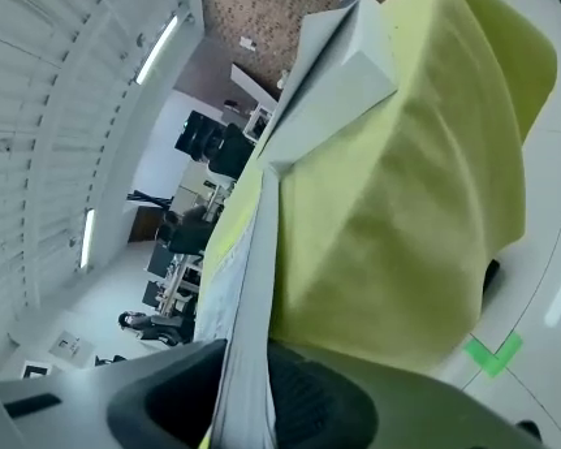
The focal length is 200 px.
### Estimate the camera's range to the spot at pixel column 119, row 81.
About 2.06 m.

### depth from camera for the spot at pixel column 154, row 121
Close to 3.25 m.

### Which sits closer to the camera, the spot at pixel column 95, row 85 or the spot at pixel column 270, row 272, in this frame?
The spot at pixel column 270, row 272, by the look of it.

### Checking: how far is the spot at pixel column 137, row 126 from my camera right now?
Its depth is about 2.94 m.

